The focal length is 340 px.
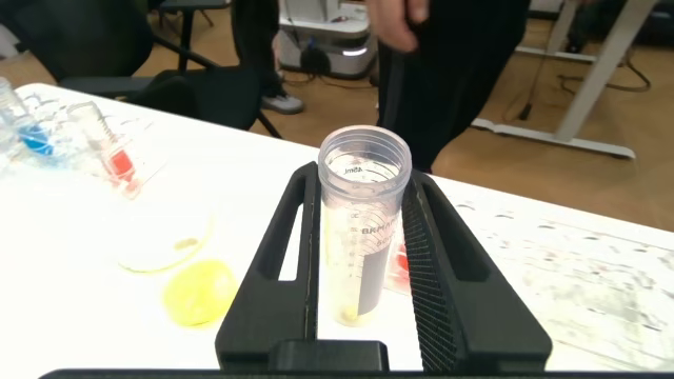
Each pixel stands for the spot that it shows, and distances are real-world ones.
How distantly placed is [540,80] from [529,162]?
0.778m

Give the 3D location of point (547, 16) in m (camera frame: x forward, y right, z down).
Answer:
(2.561, 1.613, -1.338)

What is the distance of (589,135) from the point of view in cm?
161.4

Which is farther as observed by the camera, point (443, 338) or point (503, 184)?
point (503, 184)

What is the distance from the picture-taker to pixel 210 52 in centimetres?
238.8

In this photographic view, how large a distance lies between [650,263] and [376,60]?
81.90 inches

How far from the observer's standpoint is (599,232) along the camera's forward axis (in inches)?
15.00

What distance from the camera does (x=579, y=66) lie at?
206.6 centimetres

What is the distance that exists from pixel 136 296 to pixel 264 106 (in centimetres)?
158.2

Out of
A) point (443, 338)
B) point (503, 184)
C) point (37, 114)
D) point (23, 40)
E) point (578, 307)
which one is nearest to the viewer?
point (443, 338)

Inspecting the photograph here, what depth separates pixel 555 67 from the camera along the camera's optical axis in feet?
6.773

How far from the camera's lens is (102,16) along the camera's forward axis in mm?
961

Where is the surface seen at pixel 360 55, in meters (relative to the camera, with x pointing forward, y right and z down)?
(1.911, 0.149, -0.772)

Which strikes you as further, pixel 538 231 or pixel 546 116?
pixel 546 116

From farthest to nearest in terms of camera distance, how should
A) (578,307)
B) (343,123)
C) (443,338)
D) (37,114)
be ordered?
(343,123) > (37,114) > (578,307) > (443,338)

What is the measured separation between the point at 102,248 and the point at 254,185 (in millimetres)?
186

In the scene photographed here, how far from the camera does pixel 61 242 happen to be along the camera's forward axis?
395mm

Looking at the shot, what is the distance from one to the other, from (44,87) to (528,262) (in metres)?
0.855

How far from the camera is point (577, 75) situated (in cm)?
199.8

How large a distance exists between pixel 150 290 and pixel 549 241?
43.1 centimetres

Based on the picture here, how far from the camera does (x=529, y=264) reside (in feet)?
1.163

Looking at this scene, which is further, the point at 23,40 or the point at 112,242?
the point at 23,40

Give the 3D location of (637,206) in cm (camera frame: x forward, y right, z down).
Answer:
(131.0, 117.7, 5.4)
